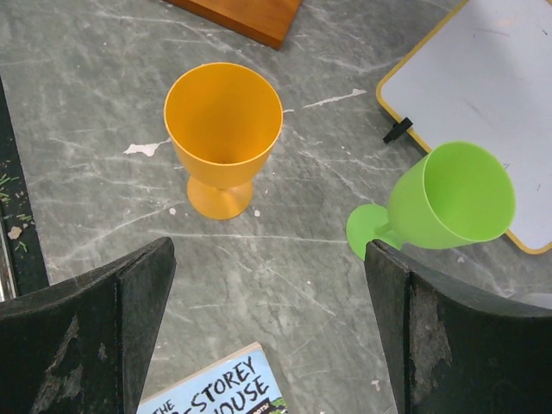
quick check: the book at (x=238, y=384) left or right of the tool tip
It's left for the book at (x=238, y=384).
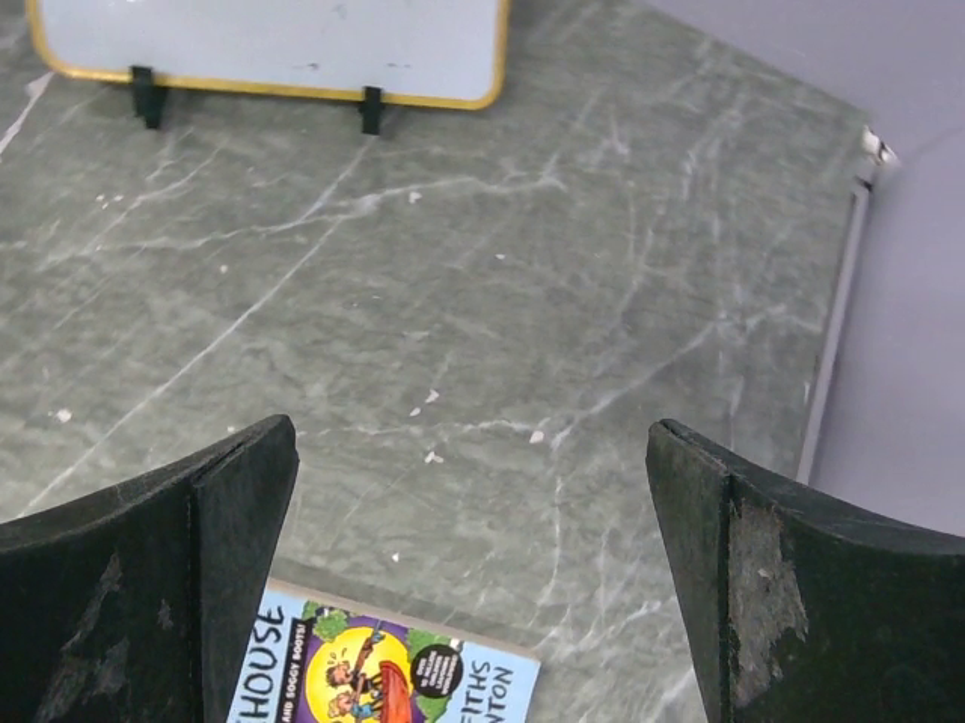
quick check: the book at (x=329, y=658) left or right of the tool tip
It's left for the book at (x=329, y=658).
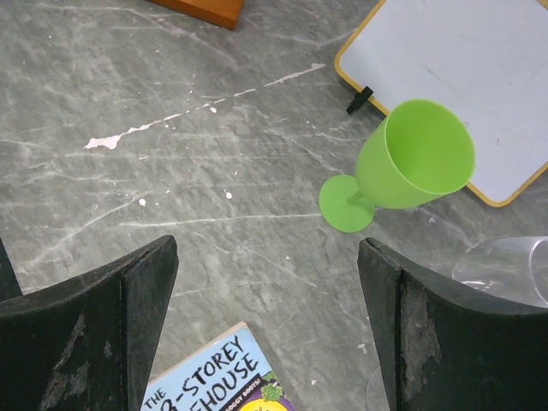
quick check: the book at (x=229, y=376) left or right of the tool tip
It's left for the book at (x=229, y=376).
